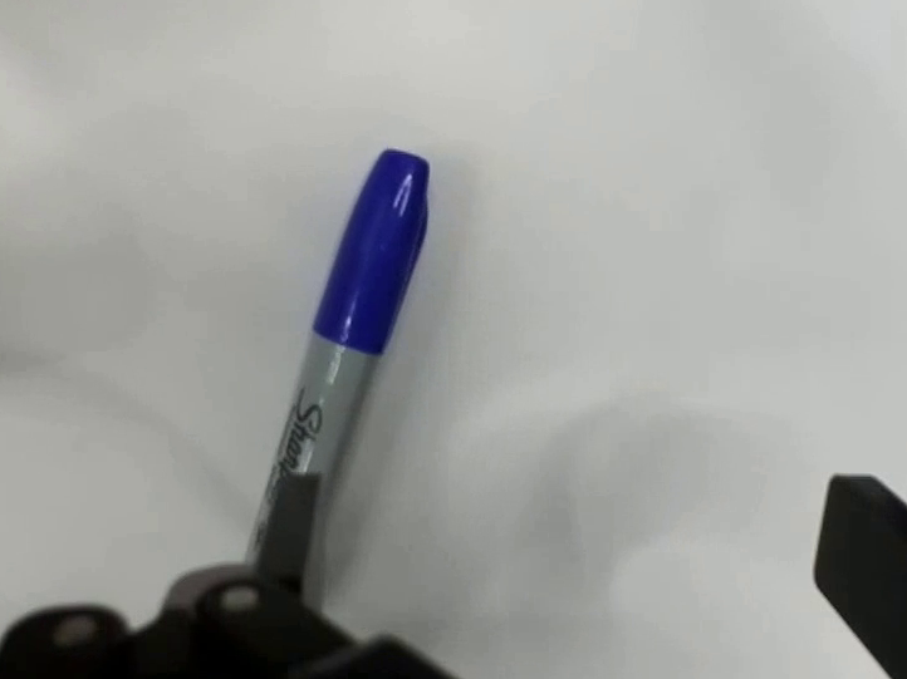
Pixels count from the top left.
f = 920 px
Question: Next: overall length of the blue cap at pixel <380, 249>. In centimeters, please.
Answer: 4.9 cm.

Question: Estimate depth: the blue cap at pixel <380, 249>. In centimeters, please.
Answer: 22.0 cm.

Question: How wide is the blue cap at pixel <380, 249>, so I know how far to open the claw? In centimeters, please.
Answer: 1.8 cm.

